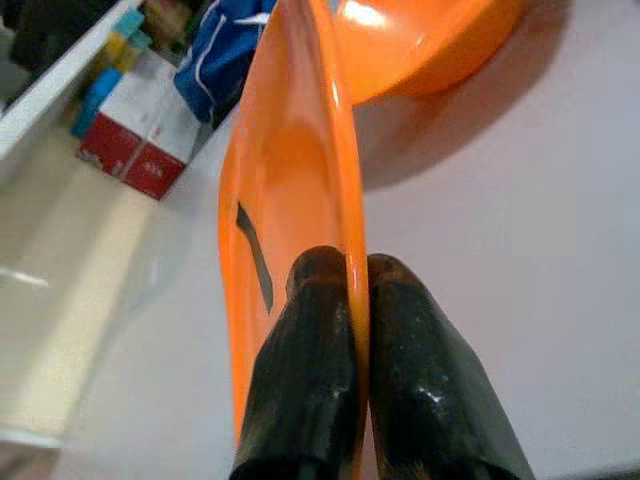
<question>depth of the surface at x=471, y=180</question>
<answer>193 mm</answer>
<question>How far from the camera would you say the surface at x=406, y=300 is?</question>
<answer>69 mm</answer>
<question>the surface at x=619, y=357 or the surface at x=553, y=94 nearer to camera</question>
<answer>The surface at x=619, y=357</answer>
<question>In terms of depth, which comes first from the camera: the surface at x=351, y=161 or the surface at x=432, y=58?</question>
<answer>The surface at x=351, y=161</answer>
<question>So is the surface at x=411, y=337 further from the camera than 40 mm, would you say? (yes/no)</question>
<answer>Yes</answer>
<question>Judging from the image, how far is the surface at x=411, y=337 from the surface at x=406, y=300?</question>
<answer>8 mm</answer>
